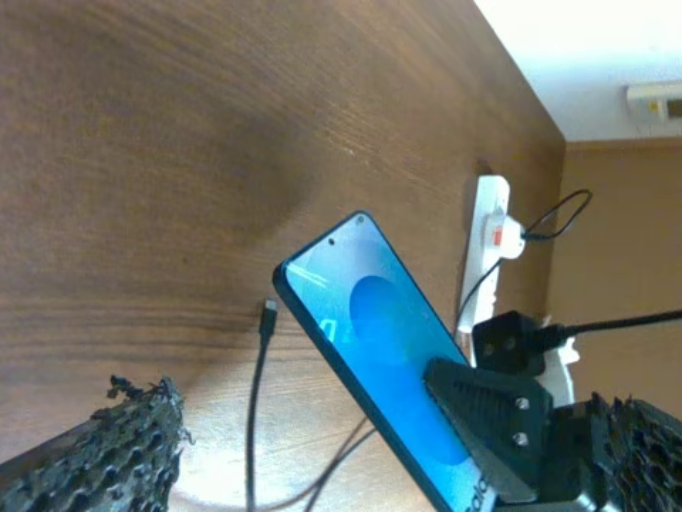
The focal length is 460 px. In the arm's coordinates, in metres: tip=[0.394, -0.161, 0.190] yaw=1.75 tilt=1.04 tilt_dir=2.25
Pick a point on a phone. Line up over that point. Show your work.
Phone: at (348, 290)
Where the gripper would land: (27, 317)
Offset right in the image: about 0.084 m
Offset up in the image: about 0.014 m
Image right, in the arm's axes = (cos(yaw), sin(yaw)) = (cos(1.75), sin(1.75)) = (-0.178, 0.984)
Image up, in the arm's axes = (-sin(yaw), cos(yaw)) = (-0.984, -0.178)
Move = offset right * image right + offset up * image up = 0.084 * (-0.178, 0.984) + 0.014 * (-0.984, -0.178) = (-0.029, 0.080) m
Goal = tip + move = (0.394, -0.161) + (-0.029, 0.080) = (0.365, -0.081) m
Length of the move = sqrt((-0.029)^2 + 0.080^2) = 0.085 m
Lined up to begin with (within 0.02 m)? 0.085 >= 0.02, so no
